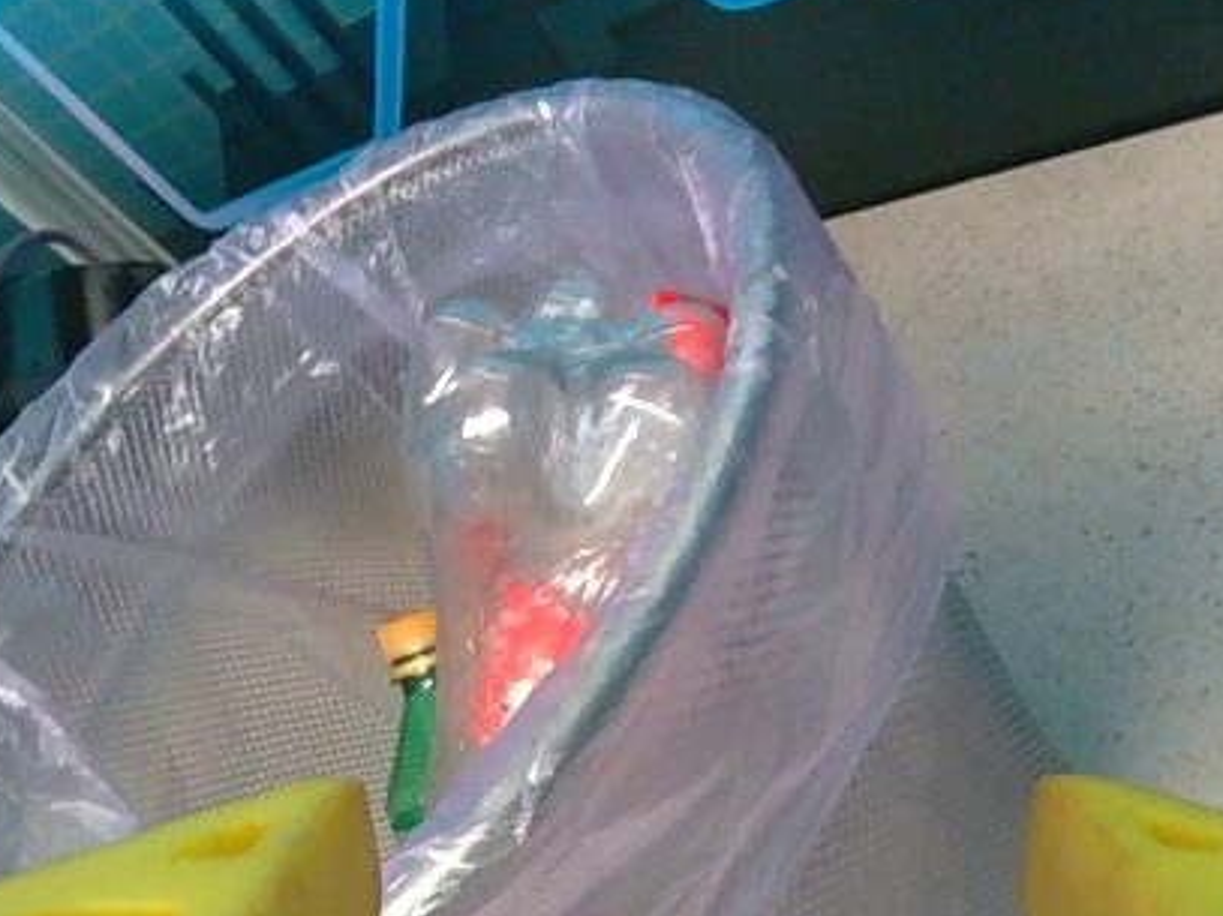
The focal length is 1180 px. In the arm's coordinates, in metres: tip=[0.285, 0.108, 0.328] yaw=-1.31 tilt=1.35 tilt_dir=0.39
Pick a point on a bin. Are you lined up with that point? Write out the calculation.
Bin: at (707, 857)
Spot straight below the gripper: below the picture
Gap right in the picture ≈ -0.044 m
Gap up in the picture ≈ 0.046 m
Picture right, in the arm's axes = (cos(yaw), sin(yaw)) = (cos(-1.31), sin(-1.31)) = (0.258, -0.966)
Picture up, in the arm's axes = (-sin(yaw), cos(yaw)) = (0.966, 0.258)
Move = gap right × picture right + gap up × picture up = -0.044 × (0.258, -0.966) + 0.046 × (0.966, 0.258) = (0.033, 0.054) m
Target = tip + move = (0.285, 0.108) + (0.033, 0.054) = (0.318, 0.162) m
Length of the move = √(0.033² + 0.054²) = 0.063 m
Lined up (within 0.02 m)? 0.063 ≥ 0.02, so no
